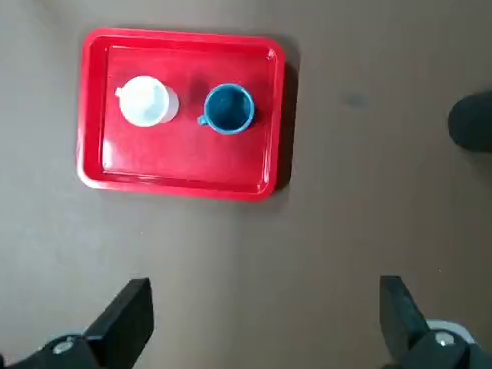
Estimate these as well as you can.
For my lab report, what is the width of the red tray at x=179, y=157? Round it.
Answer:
33 centimetres
